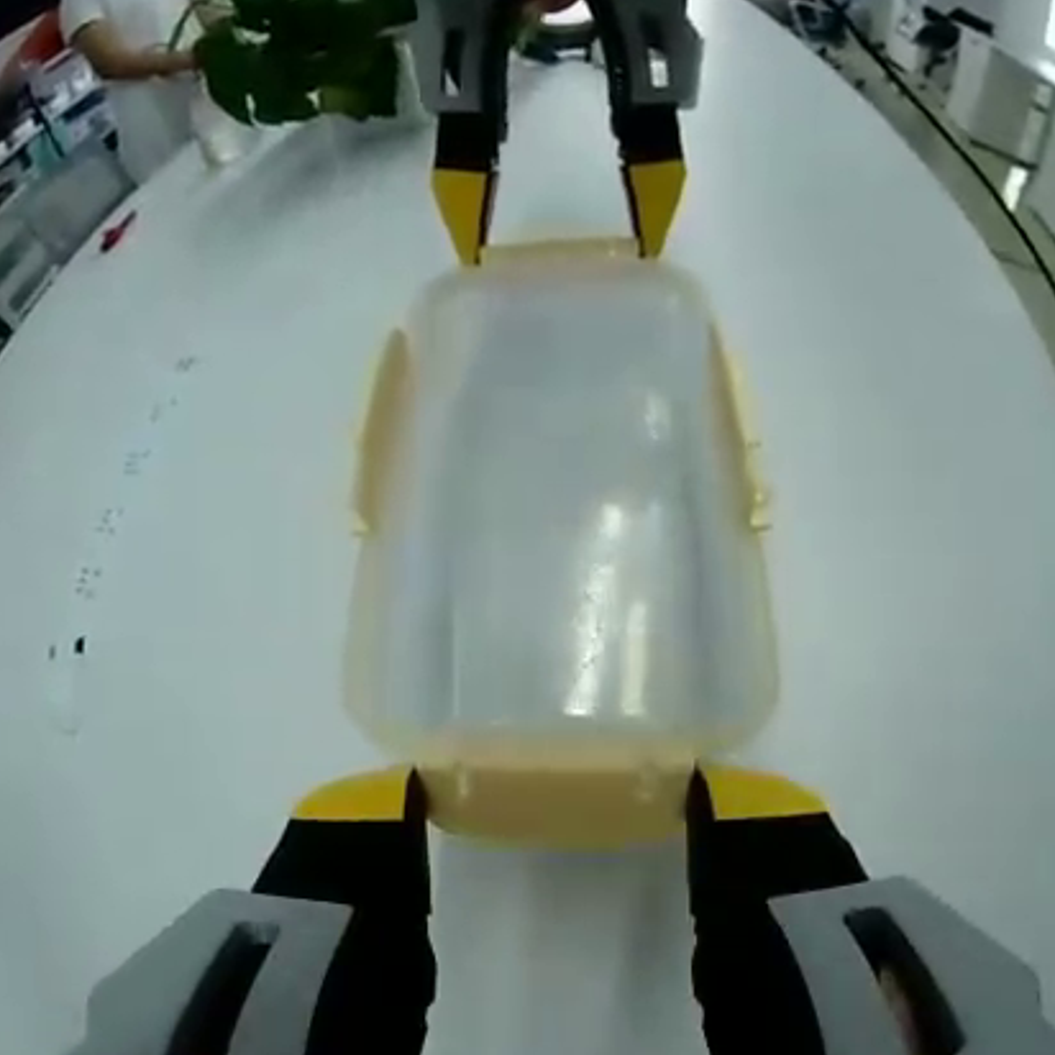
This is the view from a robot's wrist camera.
How much is the width of the container at (562, 641)? [centimetres] Digits only.
16.1
